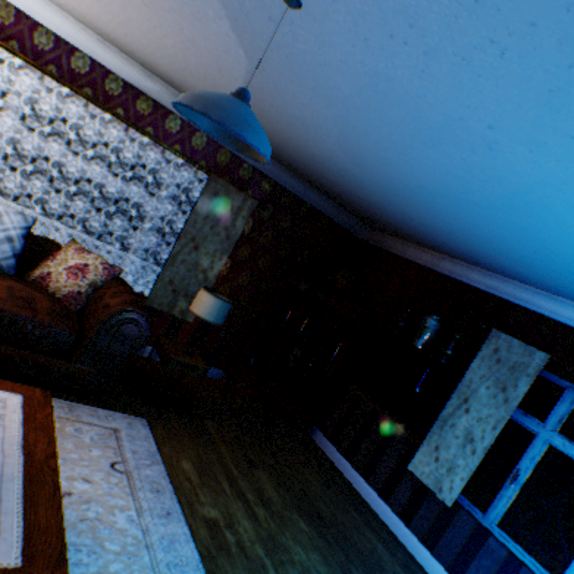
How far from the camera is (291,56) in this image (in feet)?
9.30

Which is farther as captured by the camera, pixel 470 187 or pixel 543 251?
pixel 543 251

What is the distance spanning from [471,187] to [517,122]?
1104mm

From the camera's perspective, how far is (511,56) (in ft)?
5.54

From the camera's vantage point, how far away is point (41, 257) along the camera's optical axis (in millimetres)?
5130

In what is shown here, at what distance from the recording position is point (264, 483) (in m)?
4.79

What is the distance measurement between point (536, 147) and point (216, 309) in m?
3.78

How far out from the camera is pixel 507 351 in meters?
4.90

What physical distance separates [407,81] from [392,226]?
407 cm

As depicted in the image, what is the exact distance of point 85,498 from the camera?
3.26m

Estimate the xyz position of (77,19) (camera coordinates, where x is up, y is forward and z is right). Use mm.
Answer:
(2620, 5133, -2068)

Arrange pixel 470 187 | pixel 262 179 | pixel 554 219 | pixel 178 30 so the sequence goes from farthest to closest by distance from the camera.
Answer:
pixel 262 179
pixel 178 30
pixel 470 187
pixel 554 219

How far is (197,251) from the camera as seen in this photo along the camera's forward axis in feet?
21.0

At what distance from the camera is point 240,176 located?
6463mm

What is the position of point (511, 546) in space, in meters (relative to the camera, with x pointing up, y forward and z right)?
(-2.55, 4.23, 2.20)

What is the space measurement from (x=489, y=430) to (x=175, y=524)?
3.24 meters

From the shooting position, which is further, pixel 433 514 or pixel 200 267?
pixel 200 267

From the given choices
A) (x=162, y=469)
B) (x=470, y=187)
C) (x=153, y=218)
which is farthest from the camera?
(x=153, y=218)

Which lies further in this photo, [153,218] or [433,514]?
[153,218]

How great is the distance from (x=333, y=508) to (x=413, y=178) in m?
3.60

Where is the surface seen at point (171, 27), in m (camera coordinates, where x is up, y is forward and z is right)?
(1.81, 3.60, -0.81)

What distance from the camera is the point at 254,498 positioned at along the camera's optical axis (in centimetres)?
441

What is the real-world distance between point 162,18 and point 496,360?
4.36m
